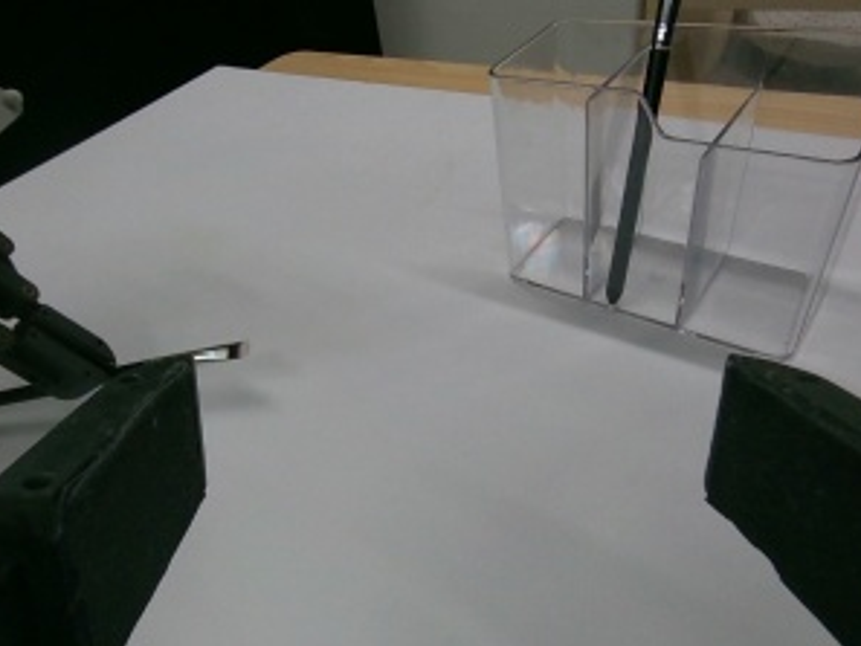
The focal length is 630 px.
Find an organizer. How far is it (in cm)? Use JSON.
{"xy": [778, 94], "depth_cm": 23.6}
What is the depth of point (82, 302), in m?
0.370
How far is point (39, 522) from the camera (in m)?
0.060
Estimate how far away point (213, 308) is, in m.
0.341
